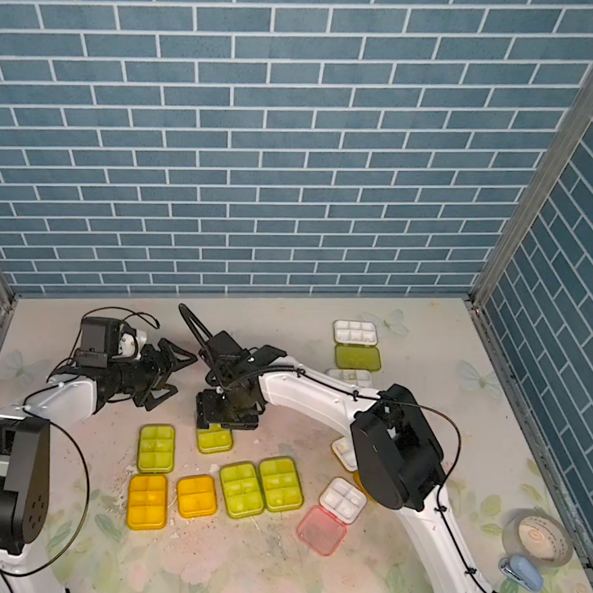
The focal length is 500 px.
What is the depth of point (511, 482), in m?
0.943
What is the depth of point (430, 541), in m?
0.618
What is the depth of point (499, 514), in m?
0.898
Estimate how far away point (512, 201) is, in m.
1.071
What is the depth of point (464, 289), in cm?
127.3
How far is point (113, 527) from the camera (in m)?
0.877
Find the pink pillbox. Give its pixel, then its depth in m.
(323, 529), 0.876 m
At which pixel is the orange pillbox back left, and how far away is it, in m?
(146, 507), 0.880 m
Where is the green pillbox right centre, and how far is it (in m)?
(282, 485), 0.913 m
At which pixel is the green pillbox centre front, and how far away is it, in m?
(243, 492), 0.899 m
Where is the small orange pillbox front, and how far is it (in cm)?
(197, 495), 90.0 cm
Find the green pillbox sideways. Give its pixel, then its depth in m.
(155, 443), 0.968 m
